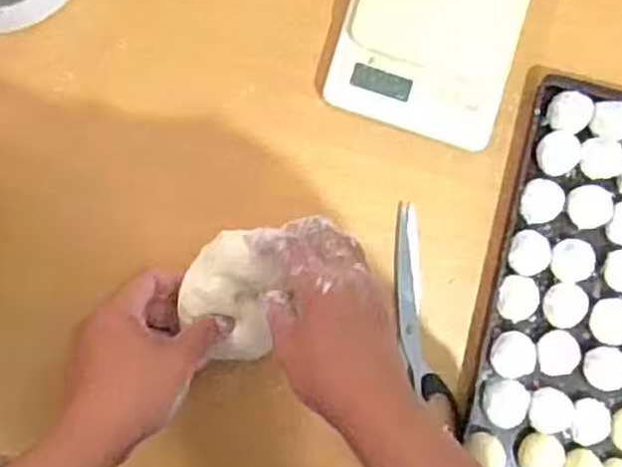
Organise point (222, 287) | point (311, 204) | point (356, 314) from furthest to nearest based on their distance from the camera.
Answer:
point (311, 204)
point (222, 287)
point (356, 314)

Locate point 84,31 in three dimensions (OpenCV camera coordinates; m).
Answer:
(-0.170, -0.152, 0.571)

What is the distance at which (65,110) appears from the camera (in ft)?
1.872

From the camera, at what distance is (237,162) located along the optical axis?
0.588 metres

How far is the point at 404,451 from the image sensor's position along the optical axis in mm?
441

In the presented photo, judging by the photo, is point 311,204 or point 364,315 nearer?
point 364,315

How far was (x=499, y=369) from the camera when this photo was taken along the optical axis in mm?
599

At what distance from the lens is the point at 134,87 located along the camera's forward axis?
576 mm

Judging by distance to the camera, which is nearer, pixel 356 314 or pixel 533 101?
pixel 356 314

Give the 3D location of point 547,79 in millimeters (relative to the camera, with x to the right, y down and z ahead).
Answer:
(190, -124, 591)

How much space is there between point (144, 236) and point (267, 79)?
0.153m

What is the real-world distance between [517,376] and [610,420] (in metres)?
0.090

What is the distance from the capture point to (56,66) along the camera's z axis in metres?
0.570

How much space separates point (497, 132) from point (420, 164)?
0.071m

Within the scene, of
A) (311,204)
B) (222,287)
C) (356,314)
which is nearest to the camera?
(356,314)

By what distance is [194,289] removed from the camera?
1.782ft

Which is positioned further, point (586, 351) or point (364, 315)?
point (586, 351)

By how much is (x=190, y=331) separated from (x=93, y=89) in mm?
197

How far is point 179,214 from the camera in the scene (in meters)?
0.587

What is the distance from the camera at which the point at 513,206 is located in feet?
1.952

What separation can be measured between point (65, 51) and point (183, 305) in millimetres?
211

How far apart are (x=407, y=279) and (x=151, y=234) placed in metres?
0.203

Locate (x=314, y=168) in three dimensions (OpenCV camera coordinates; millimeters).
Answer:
(3, -51, 590)
